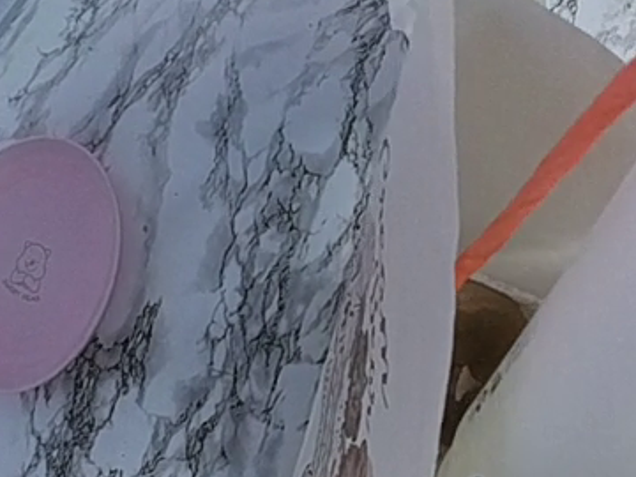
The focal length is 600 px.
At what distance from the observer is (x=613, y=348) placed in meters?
0.062

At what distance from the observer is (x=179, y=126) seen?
17.66 inches

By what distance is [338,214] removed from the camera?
400mm

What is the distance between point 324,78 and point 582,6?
0.211 meters

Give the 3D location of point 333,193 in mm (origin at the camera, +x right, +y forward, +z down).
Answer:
(10, 405, -30)

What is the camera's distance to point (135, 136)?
0.455 metres

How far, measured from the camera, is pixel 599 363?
64 mm

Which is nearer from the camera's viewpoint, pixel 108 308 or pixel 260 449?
pixel 260 449

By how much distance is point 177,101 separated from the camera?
45.6 cm

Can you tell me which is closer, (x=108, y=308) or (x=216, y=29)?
(x=108, y=308)

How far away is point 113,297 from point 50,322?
2.24 inches

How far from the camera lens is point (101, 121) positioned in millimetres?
468

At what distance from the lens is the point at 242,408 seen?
0.375m

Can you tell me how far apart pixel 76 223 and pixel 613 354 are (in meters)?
0.435

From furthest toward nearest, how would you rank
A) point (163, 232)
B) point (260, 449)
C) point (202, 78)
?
point (202, 78) > point (163, 232) > point (260, 449)

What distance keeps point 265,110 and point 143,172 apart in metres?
0.103

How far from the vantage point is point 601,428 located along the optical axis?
0.064 m

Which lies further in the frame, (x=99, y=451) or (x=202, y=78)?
(x=202, y=78)

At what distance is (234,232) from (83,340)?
128 mm

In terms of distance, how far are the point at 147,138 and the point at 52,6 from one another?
0.218 m

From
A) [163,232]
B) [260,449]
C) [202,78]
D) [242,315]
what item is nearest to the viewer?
[260,449]

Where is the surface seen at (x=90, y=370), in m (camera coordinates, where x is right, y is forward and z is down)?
(-0.166, 0.405, 0.091)

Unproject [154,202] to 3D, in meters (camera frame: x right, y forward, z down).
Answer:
(-0.122, 0.433, -0.027)
